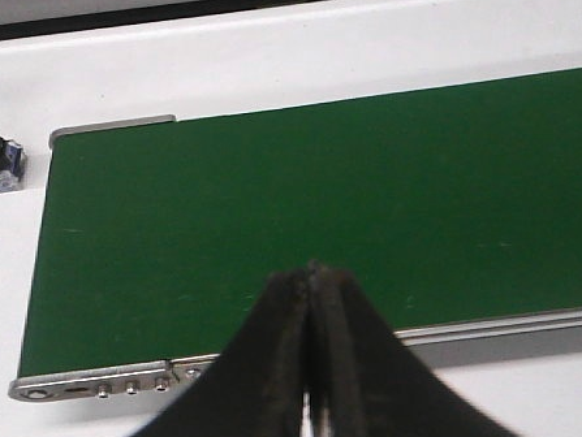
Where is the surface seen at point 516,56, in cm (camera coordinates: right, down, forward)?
(17.2, -12.4, 47.8)

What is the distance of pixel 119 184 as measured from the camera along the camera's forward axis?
1.233ft

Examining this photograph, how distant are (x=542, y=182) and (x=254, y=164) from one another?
161 millimetres

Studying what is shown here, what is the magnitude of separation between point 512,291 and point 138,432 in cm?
27.7

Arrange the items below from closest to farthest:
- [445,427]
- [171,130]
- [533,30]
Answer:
1. [445,427]
2. [171,130]
3. [533,30]

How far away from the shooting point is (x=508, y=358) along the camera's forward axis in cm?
37.2

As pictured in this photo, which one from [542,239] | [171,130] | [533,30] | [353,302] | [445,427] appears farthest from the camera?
[533,30]

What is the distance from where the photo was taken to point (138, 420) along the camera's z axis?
1.239 ft

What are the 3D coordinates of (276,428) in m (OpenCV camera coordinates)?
(-0.001, 0.022, 0.070)

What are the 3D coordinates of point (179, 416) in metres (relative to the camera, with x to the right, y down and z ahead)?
(-0.012, 0.021, 0.072)

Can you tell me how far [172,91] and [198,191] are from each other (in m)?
0.16

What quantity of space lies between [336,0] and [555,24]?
0.579ft

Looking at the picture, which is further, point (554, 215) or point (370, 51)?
point (370, 51)

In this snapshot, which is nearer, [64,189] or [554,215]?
[554,215]

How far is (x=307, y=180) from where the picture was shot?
1.192 feet

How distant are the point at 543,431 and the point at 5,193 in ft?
1.25

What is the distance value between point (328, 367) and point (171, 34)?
484mm

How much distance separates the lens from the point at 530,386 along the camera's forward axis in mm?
364

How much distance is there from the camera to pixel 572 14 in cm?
49.3

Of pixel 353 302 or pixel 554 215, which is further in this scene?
pixel 554 215

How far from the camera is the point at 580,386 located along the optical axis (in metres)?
0.36

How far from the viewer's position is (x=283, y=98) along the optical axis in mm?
482

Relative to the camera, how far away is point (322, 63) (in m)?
0.49
